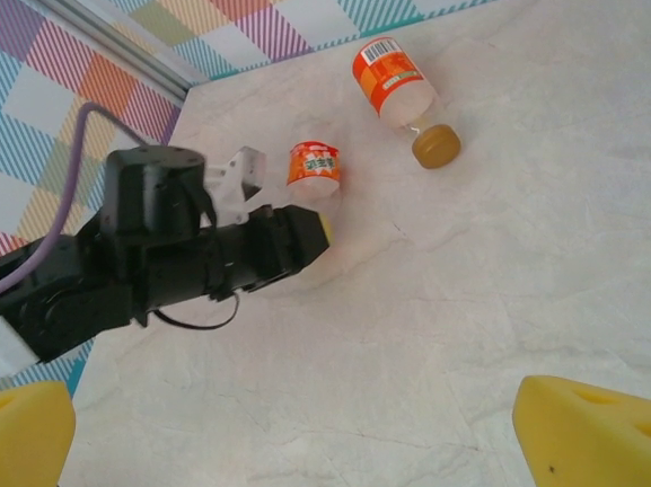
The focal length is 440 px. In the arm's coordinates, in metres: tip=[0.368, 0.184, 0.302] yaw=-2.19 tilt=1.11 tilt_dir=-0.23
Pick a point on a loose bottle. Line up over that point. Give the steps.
Loose bottle: at (394, 85)
Where the gripper would land: (559, 454)
Error right in the image ≈ -0.041 m
Error up in the image ≈ 0.318 m
Image right, in the arm's axes = (cos(yaw), sin(yaw)) = (cos(-2.19), sin(-2.19)) = (-0.580, -0.814)
Image up, in the arm's axes = (-sin(yaw), cos(yaw)) = (0.814, -0.580)
Move = error right × image right + error up × image up = -0.041 × (-0.580, -0.814) + 0.318 × (0.814, -0.580) = (0.283, -0.151) m
New position = tip + move = (0.368, 0.184) + (0.283, -0.151) = (0.651, 0.033) m
Distance to move = √(0.283² + (-0.151)²) = 0.321 m
Lined up already (within 0.02 m)? 0.321 ≥ 0.02, so no
